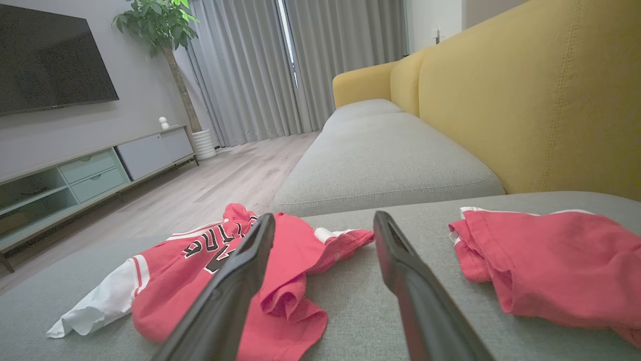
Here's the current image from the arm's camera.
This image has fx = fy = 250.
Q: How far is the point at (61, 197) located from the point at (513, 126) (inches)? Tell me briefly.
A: The distance of the point at (61, 197) from the point at (513, 126) is about 99.4 inches.
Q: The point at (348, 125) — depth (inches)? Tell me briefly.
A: The camera is separated from the point at (348, 125) by 49.3 inches.
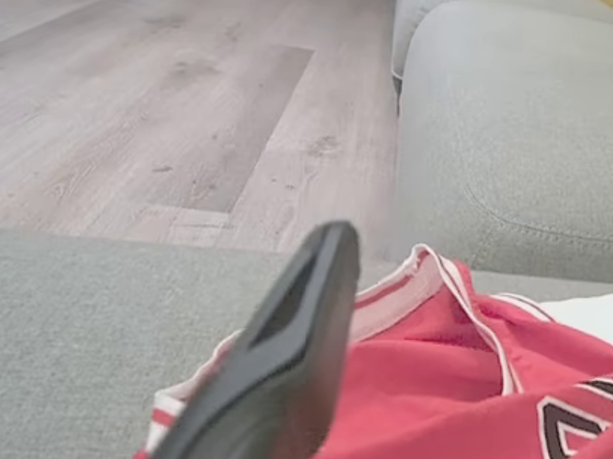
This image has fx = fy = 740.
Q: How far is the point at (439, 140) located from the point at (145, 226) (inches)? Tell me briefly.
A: The distance of the point at (439, 140) from the point at (145, 226) is about 23.1 inches.
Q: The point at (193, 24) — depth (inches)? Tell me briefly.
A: The camera is separated from the point at (193, 24) by 96.2 inches.
